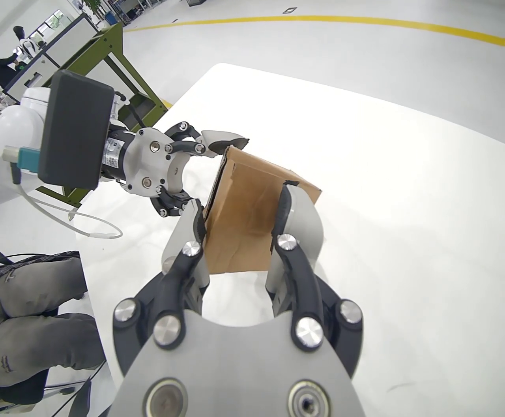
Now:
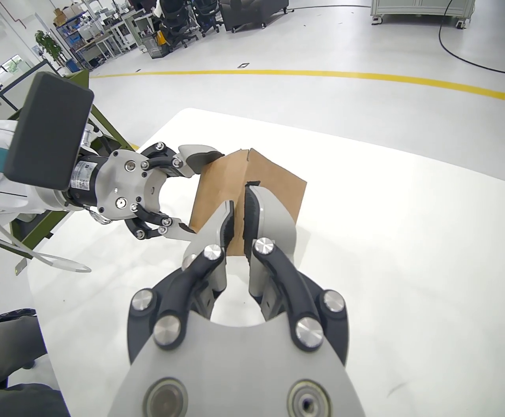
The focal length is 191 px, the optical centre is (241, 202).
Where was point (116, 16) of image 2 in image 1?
out of view
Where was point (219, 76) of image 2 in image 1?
[259, 24]
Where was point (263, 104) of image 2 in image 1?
[307, 58]
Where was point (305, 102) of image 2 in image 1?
[358, 57]
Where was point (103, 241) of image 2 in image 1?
[136, 199]
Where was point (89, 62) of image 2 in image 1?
[127, 13]
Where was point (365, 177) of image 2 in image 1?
[417, 158]
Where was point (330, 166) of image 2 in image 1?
[374, 140]
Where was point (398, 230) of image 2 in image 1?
[444, 226]
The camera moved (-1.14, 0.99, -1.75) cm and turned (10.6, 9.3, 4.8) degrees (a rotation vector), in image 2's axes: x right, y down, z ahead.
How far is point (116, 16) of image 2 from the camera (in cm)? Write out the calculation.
Same point in image 1: out of view, so can't triangulate
Estimated depth ≈ 414.0 cm
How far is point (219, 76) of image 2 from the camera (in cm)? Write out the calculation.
Same point in image 1: (259, 24)
Lens distortion: too large to triangulate
Estimated depth ≈ 228.8 cm
